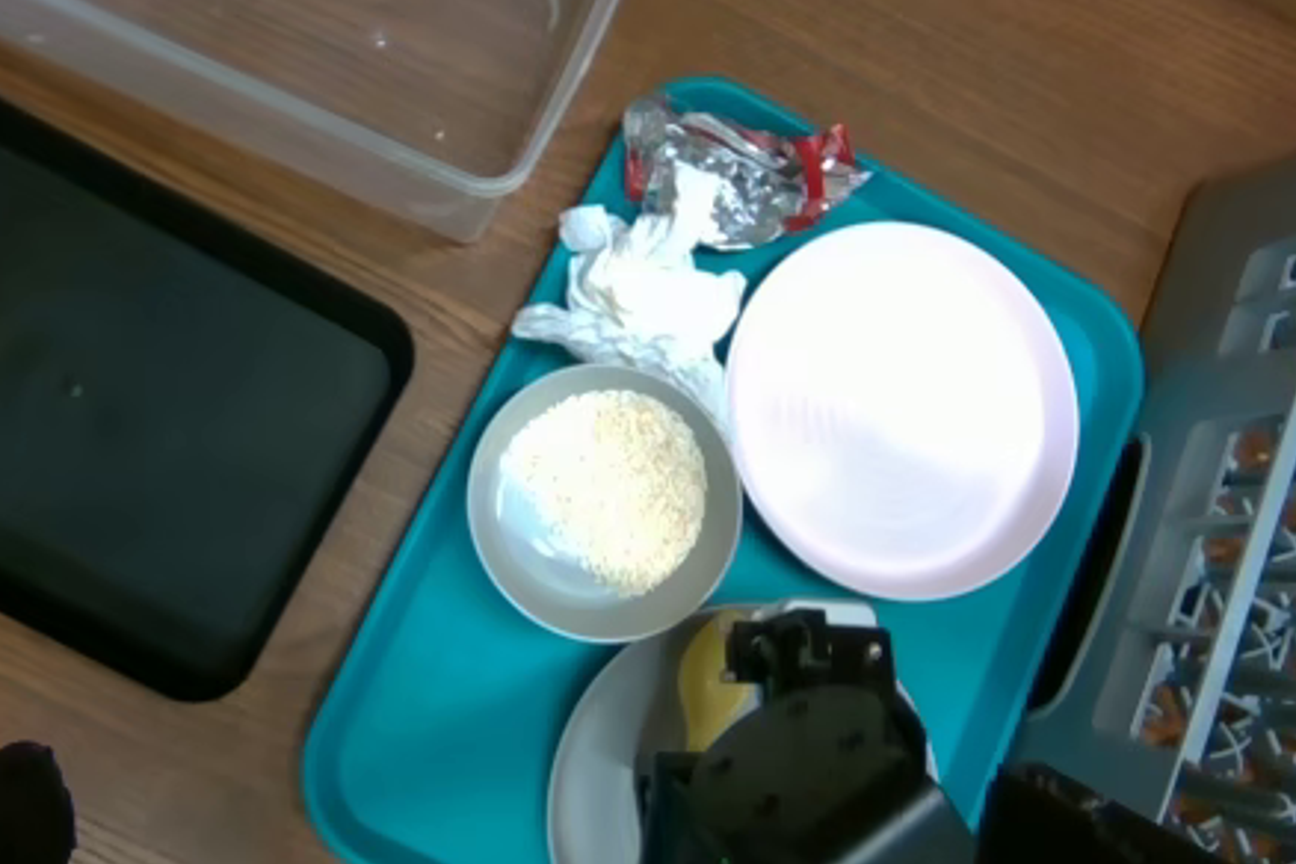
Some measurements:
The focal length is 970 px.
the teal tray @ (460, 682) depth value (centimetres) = 44.1
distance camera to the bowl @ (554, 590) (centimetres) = 44.0
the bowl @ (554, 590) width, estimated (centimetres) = 12.2
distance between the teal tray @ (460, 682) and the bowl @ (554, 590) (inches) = 2.4
